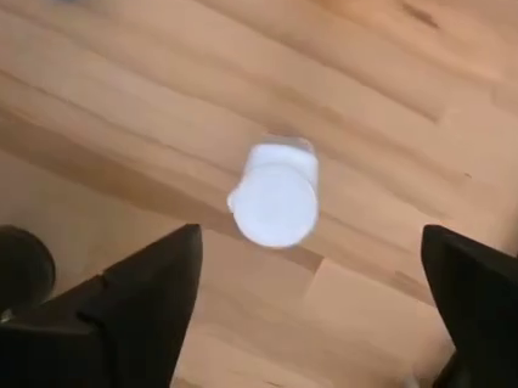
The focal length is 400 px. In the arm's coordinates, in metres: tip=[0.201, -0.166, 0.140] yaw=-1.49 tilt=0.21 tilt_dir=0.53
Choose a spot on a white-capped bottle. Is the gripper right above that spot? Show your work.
White-capped bottle: at (276, 195)
Going straight down, the gripper lands at: (315, 188)
Gap right in the image ≈ -0.016 m
Gap up in the image ≈ -0.003 m
Image right, in the arm's axes = (cos(yaw), sin(yaw)) = (cos(-1.49), sin(-1.49)) = (0.081, -0.997)
Image up, in the arm's axes = (-sin(yaw), cos(yaw)) = (0.997, 0.081)
Move = gap right × image right + gap up × image up = -0.016 × (0.081, -0.997) + (-0.003) × (0.997, 0.081) = (-0.004, 0.016) m
Target = tip + move = (0.201, -0.166) + (-0.004, 0.016) = (0.197, -0.150) m
Length of the move = √((-0.004)² + 0.016²) = 0.016 m
Lined up (within 0.02 m)? 0.016 < 0.02, so yes
